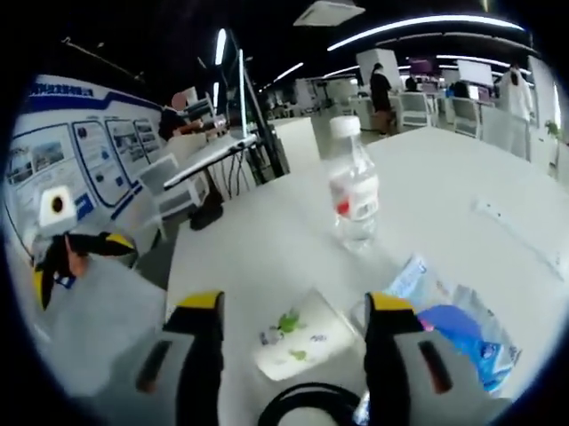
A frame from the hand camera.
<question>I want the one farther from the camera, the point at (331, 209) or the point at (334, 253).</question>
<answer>The point at (331, 209) lies farther out.</answer>
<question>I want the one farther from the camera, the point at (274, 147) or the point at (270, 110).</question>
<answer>The point at (270, 110) lies farther out.</answer>
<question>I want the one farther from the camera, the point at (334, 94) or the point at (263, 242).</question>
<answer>The point at (334, 94) lies farther out.</answer>
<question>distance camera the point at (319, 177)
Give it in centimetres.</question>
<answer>About 47.6cm.</answer>
